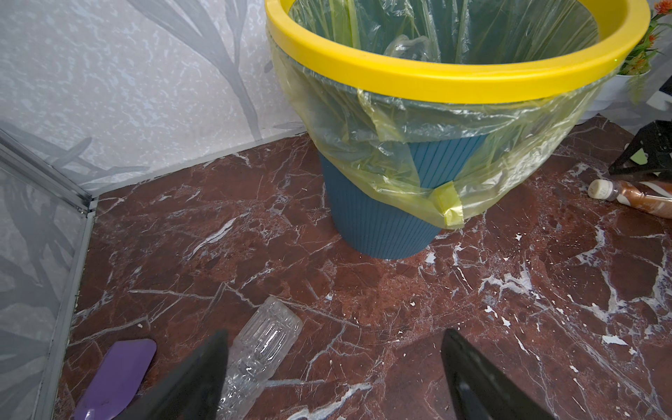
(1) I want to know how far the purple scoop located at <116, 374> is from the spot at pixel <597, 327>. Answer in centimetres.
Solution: 63.7
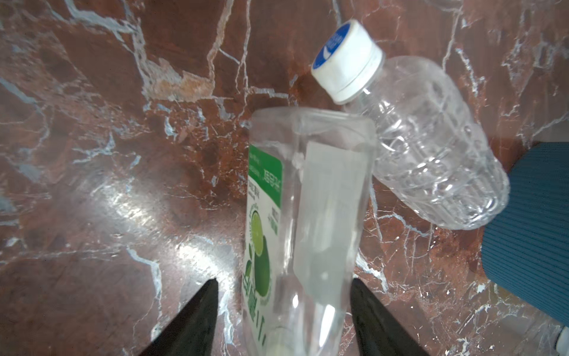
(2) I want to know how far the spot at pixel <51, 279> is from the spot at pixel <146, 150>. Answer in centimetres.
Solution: 8.0
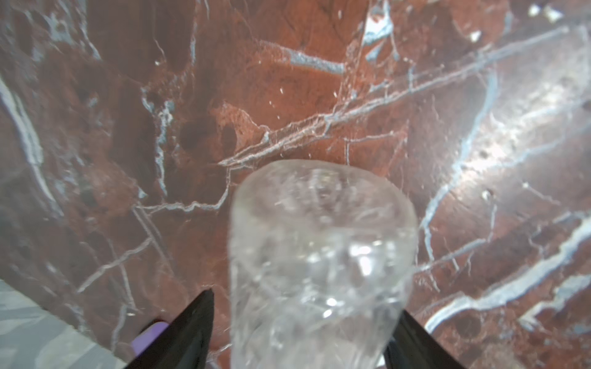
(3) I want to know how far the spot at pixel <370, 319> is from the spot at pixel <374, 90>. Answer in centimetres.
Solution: 9.5
